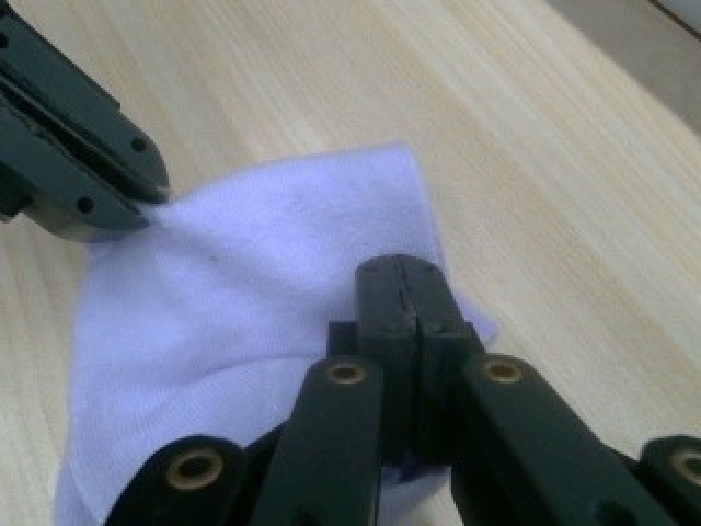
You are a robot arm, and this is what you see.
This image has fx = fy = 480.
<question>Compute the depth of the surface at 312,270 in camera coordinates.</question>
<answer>Approx. 9.7 centimetres</answer>
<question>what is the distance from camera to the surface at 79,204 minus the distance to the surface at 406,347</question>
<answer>Approx. 2.1 centimetres</answer>
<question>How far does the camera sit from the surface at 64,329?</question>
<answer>Approx. 12.1 centimetres</answer>
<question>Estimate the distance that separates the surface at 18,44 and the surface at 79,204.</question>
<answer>Approx. 2.9 centimetres</answer>
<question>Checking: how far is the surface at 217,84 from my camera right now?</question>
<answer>Approx. 15.0 centimetres</answer>
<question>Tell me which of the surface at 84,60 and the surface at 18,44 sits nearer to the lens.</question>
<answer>The surface at 18,44</answer>
